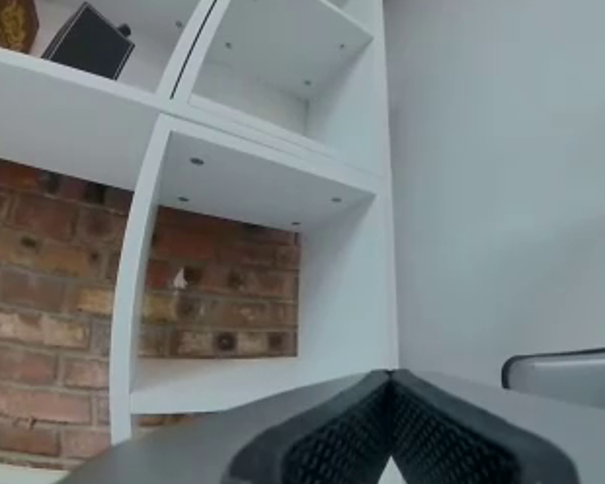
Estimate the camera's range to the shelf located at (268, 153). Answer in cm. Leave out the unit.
32.3
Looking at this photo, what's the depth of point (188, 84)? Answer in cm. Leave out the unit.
29.1
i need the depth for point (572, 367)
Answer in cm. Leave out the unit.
10.3
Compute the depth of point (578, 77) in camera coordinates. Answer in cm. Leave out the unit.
41.6
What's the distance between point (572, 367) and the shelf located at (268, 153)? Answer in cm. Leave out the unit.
32.3
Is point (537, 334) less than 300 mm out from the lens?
No
